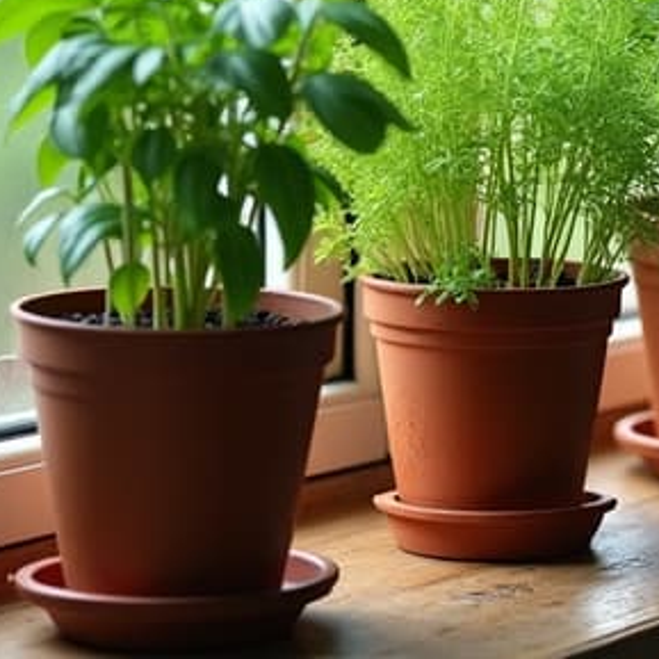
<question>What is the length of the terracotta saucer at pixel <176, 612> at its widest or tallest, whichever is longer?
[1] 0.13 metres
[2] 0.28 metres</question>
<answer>1</answer>
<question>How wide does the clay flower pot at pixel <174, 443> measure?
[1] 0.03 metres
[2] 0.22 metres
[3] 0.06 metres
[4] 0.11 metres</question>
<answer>4</answer>
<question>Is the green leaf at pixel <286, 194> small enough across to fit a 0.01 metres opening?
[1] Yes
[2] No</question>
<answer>2</answer>
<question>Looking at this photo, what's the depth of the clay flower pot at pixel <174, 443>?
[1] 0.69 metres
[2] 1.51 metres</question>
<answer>2</answer>
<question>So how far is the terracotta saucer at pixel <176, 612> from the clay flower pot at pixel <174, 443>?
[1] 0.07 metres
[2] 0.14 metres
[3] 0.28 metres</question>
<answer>1</answer>
